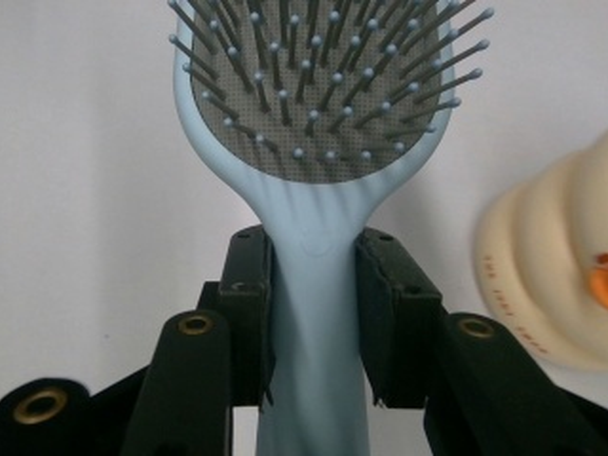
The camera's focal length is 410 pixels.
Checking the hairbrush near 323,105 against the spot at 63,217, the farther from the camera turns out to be the spot at 63,217.
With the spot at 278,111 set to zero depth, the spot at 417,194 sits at 158 millimetres.
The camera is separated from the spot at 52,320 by 186 millimetres.
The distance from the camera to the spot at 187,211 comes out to 215 millimetres.
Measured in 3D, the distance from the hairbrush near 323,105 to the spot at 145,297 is 150 millimetres.
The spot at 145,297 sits 198 millimetres from the camera.
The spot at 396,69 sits 91 millimetres from the camera.
